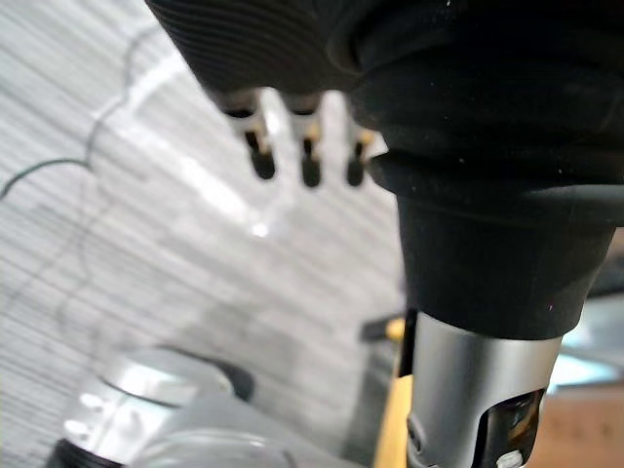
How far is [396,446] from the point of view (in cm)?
42.2

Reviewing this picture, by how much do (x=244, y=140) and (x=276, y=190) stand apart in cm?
56.5

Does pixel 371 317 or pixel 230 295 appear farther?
pixel 371 317

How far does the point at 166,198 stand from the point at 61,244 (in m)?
0.174

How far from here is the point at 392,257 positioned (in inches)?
32.85

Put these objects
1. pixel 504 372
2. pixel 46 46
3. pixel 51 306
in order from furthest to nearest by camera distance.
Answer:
pixel 46 46, pixel 51 306, pixel 504 372

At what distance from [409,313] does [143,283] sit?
1.765ft

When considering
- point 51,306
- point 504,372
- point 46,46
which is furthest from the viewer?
point 46,46

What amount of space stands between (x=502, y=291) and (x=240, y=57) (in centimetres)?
8.6

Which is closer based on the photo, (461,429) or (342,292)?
(461,429)

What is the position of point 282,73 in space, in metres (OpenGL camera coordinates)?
(-0.012, 0.049, -0.086)

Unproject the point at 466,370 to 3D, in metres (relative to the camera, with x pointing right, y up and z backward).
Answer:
(0.031, -0.027, -0.063)

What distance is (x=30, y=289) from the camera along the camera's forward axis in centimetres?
42.1

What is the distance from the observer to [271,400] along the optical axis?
53.9 centimetres

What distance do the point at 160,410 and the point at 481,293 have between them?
25.9 centimetres

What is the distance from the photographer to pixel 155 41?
25.86 inches

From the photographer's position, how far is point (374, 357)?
2.247 feet

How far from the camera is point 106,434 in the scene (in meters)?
0.222

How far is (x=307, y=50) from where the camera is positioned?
0.076 metres

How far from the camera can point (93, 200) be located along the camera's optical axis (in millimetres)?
500

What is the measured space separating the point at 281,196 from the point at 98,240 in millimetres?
362

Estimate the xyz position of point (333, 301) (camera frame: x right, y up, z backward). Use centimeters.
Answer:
(2.8, -13.6, -68.0)

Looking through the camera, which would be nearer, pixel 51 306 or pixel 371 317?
pixel 51 306
